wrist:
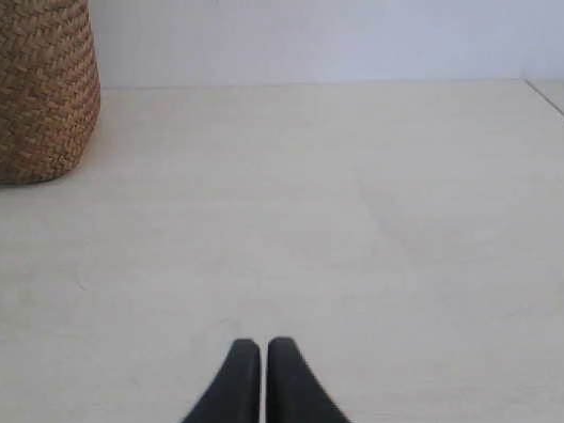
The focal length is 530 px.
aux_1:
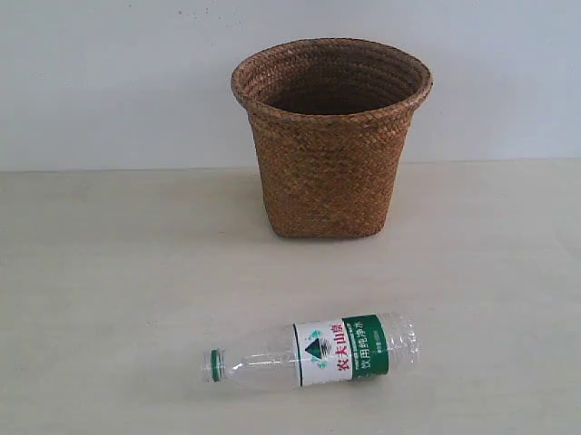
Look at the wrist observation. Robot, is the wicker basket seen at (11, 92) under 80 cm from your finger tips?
Yes.
